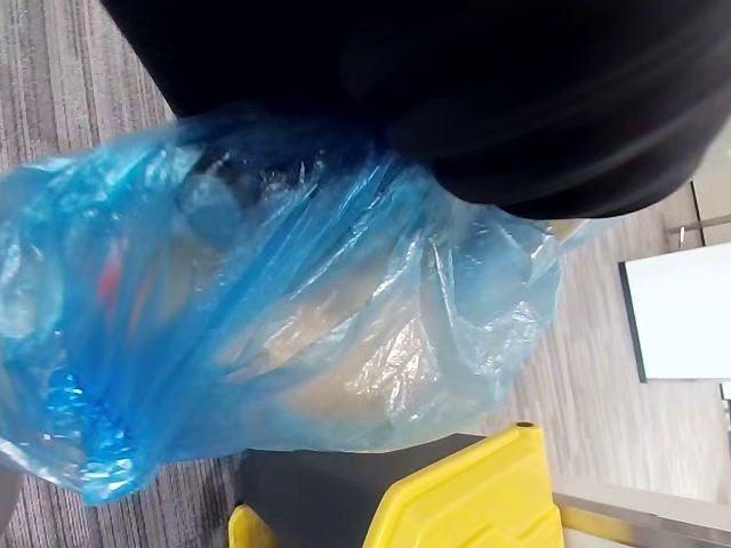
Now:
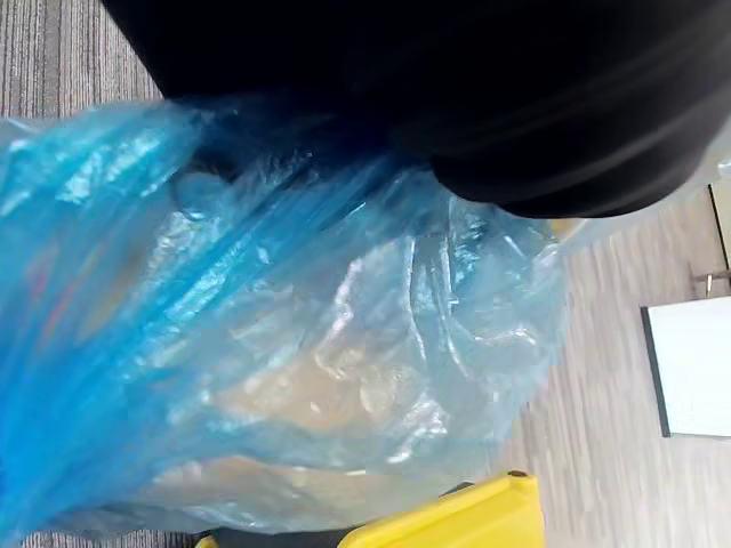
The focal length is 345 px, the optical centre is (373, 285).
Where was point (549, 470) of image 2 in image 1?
[539, 420]
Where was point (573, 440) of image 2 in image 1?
[560, 391]
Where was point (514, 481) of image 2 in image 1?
[522, 431]
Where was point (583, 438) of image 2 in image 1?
[568, 389]
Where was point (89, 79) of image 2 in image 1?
[78, 62]
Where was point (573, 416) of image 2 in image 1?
[560, 369]
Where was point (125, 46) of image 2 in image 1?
[109, 24]
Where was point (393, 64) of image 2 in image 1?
on the gripper
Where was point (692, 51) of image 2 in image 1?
on the gripper
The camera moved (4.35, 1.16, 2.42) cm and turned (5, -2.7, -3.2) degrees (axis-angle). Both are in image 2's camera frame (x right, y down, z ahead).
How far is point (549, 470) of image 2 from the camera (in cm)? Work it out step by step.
Same point in image 1: (539, 420)
Lens distortion: small
Corrected for the turn = (539, 420) rotated by (-5, 2.7, 3.2) degrees = (558, 470)
Parallax in x = 558 - 549 = 9 px, too small to triangulate
Depth ~ 121.1 cm
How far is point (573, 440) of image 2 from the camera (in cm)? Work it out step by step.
Same point in image 1: (560, 391)
Lens distortion: small
Corrected for the turn = (560, 391) rotated by (-5, 2.7, 3.2) degrees = (581, 440)
Parallax in x = 581 - 573 = 8 px, too small to triangulate
Depth ~ 135.0 cm
